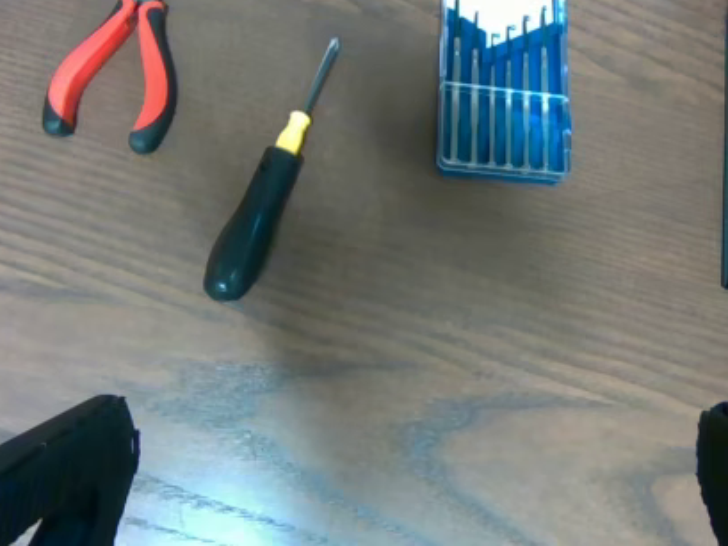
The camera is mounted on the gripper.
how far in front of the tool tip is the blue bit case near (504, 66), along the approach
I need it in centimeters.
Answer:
25 centimeters or so.
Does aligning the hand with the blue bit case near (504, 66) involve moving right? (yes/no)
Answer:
Yes.
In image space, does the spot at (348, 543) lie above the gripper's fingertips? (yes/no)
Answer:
No.
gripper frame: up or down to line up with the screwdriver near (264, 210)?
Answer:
Move the gripper down.
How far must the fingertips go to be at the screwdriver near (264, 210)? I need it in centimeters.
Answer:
Around 19 centimeters to the screwdriver near (264, 210).
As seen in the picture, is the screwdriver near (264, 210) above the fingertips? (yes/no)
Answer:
Yes.
